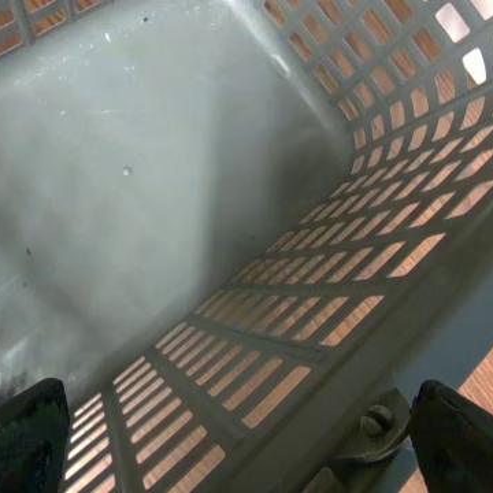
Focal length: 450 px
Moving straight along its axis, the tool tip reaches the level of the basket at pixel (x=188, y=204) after 26.8 cm.
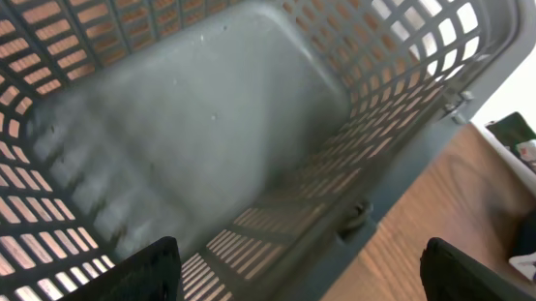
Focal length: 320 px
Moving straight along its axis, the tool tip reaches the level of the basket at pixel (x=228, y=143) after 29.0 cm.
